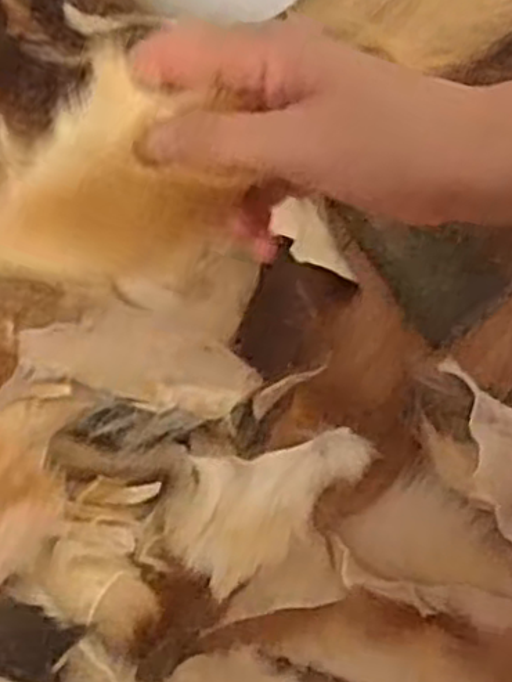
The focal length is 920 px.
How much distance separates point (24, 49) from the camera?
0.498 m

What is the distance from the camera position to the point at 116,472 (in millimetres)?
481

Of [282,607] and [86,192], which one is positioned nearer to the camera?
[86,192]

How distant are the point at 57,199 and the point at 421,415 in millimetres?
219

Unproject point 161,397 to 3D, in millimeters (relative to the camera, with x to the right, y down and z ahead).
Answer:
(-48, 30, 476)

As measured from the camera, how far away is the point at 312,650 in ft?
1.506

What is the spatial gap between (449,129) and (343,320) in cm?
17.8

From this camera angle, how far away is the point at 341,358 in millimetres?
500

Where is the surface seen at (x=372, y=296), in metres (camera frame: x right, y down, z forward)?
(0.067, -0.024, 0.529)

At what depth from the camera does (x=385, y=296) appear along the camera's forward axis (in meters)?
0.534

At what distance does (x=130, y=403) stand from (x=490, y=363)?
0.203m

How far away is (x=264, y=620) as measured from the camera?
463mm

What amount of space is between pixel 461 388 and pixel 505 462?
4.9 cm

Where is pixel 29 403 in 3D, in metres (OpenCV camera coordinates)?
(-0.112, 0.032, 0.468)

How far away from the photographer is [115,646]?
417 millimetres

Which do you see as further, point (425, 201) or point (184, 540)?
point (184, 540)

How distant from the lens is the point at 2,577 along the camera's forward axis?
41.7 centimetres

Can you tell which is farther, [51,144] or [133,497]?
[133,497]

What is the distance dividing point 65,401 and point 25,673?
13.7 centimetres

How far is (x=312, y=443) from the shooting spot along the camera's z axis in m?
0.471

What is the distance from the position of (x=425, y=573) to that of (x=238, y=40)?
0.272 meters
